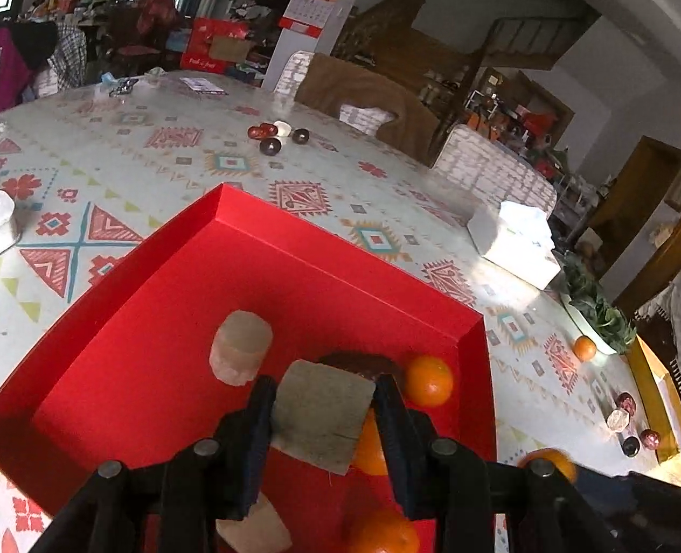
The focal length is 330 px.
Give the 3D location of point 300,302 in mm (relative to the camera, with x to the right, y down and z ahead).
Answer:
(-27, 17, 221)

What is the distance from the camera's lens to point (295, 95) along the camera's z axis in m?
0.83

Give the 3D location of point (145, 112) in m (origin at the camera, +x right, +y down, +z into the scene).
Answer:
(-0.274, -0.241, 0.373)

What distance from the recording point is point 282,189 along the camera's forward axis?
336 millimetres

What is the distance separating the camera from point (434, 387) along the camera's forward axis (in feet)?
0.60

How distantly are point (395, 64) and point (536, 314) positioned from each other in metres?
3.74

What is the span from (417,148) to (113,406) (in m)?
0.92

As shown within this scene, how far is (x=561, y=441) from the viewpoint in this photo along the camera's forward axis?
22.8cm

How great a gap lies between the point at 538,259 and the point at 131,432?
1.622 feet

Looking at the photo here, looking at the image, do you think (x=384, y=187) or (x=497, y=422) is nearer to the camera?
(x=497, y=422)

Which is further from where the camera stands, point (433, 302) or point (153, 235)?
point (433, 302)

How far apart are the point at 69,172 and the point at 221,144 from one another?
19.0 cm

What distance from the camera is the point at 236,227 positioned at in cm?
24.8

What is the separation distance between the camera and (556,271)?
428mm

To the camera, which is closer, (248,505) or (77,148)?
(248,505)

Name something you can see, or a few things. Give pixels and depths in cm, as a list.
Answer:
- pale block (320,419): 9.8 cm
- patterned counter (155,161): 28.9 cm
- red tray (123,279): 15.1 cm

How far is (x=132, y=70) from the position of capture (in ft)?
7.14

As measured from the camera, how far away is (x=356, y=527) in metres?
0.11
